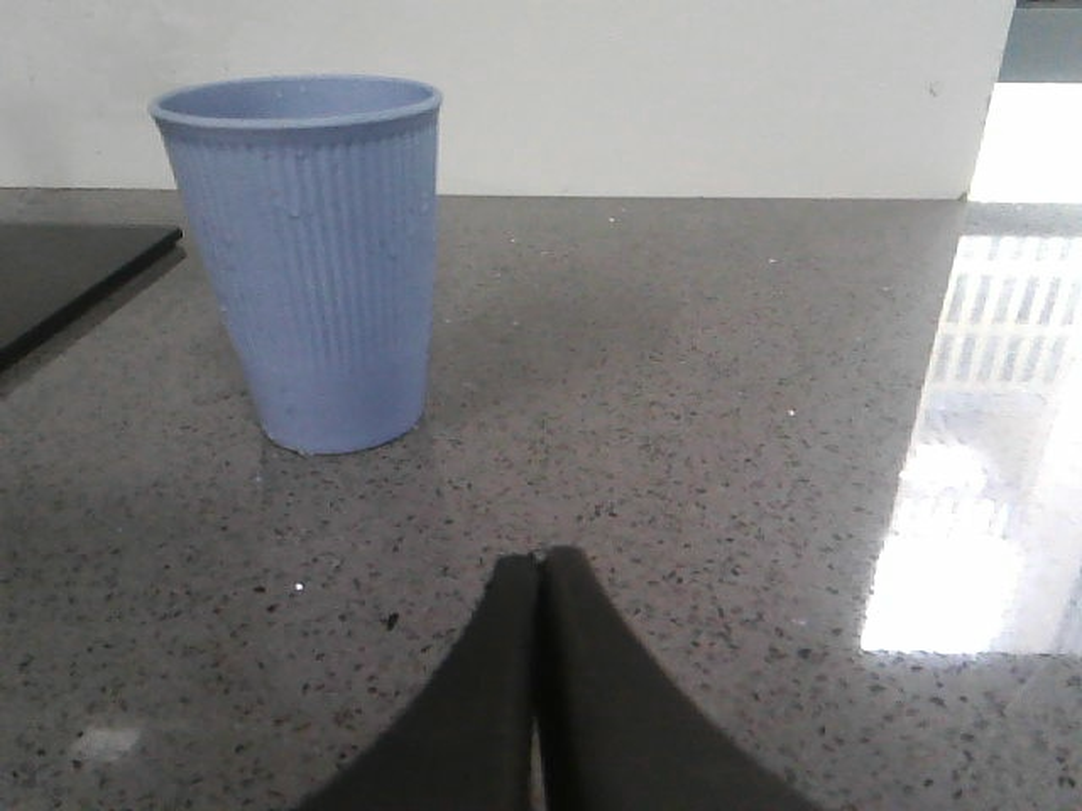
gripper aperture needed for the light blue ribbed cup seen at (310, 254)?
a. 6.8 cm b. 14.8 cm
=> a
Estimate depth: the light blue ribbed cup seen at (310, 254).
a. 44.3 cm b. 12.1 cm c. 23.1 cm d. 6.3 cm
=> c
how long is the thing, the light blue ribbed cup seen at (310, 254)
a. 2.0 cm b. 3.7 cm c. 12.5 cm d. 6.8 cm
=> c
